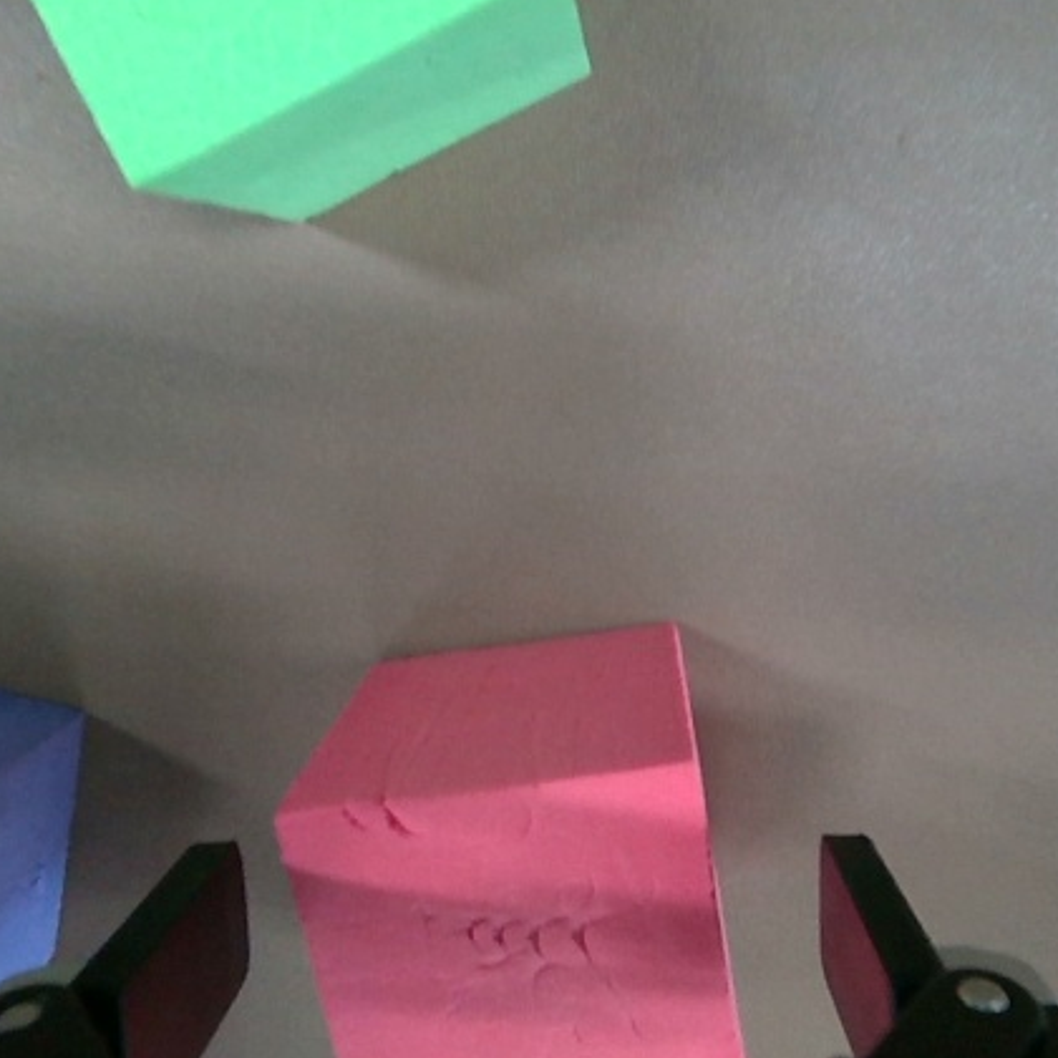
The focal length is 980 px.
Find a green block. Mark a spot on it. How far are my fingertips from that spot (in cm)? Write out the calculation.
Where the fingertips would meet: pixel (533, 855), depth ≈ 16.4 cm
Green block: pixel (270, 49), depth ≈ 11.5 cm
Ahead = object depth − fingertip depth = 11.5 − 16.4 = -4.9 cm
Right of the fingertips ≈ -2.8 cm
Down from the fingertips ≈ -11.3 cm
Distance = √(ahead² + right² + down²) = √((-4.9)² + (-2.8)² + (-11.3)²) = 12.6 cm
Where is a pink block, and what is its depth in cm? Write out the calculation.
Pixel: (494, 835)
Edges: (302, 922), (710, 858)
Apparent size = √((710 − 302)² + (922 − 858)²) = 413 px
Physical size ≈ 6.0 cm
Depth = focal length × physical size / apparent size = 980 × 6.0 / 413 = 14.2 cm
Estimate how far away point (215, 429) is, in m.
0.187
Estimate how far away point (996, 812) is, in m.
0.198
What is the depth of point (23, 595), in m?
0.196
